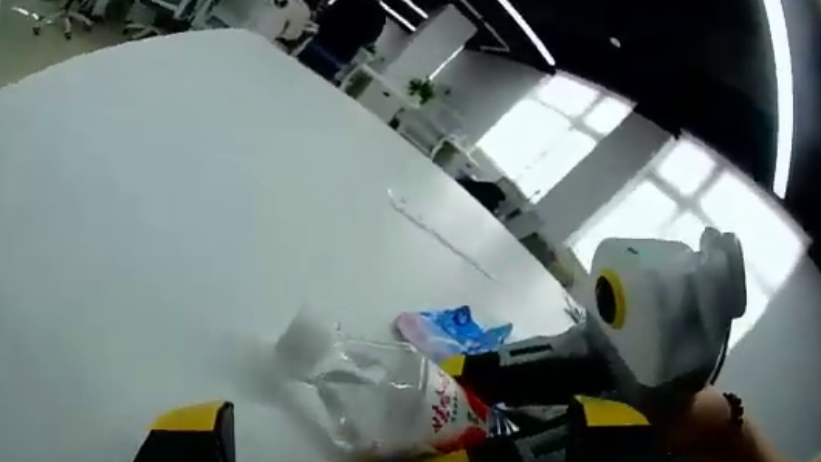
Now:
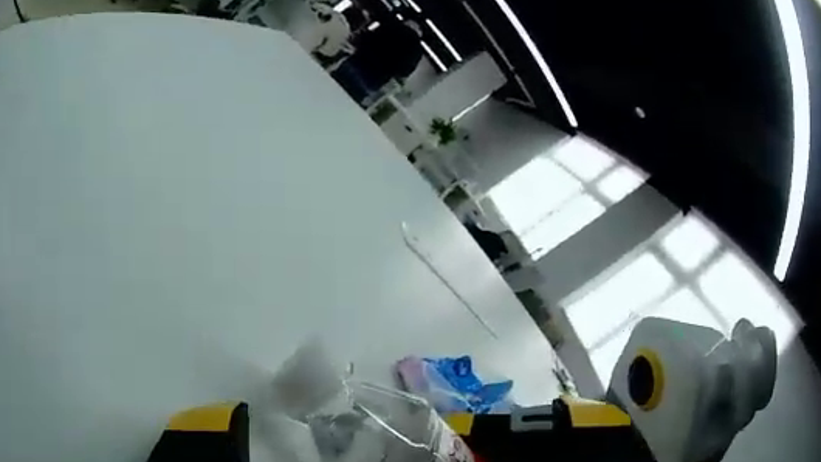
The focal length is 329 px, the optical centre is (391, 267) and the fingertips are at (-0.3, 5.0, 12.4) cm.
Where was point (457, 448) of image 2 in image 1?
[446, 386]
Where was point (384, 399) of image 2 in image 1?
[377, 351]
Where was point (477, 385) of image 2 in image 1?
[478, 331]
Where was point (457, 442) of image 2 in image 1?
[446, 380]
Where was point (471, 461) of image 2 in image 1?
[463, 397]
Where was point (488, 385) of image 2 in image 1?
[489, 330]
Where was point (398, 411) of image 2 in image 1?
[391, 361]
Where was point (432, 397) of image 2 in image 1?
[430, 346]
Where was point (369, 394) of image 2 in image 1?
[363, 349]
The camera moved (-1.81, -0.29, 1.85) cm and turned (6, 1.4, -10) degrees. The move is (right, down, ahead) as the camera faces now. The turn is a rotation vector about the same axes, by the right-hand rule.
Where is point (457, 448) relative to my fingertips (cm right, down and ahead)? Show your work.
Same point in image 1: (446, 386)
Lens distortion: too large to triangulate
Depth by eye ≈ 13.0 cm
Right of the camera ≈ 3.0 cm
Down from the camera ≈ 8.2 cm
Offset = (right, down, depth) - fingertips = (3.0, 8.2, 13.0) - (-0.3, 5.0, 12.4) = (3.3, 3.2, 0.6) cm
Between the fingers? no
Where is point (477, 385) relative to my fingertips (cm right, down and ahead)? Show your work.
Same point in image 1: (478, 331)
Lens distortion: too large to triangulate
Depth by eye ≈ 29.8 cm
Right of the camera ≈ 8.4 cm
Down from the camera ≈ 11.5 cm
Offset = (right, down, depth) - fingertips = (8.4, 11.5, 29.8) - (-0.3, 5.0, 12.4) = (8.7, 6.5, 17.4) cm
Between the fingers? no
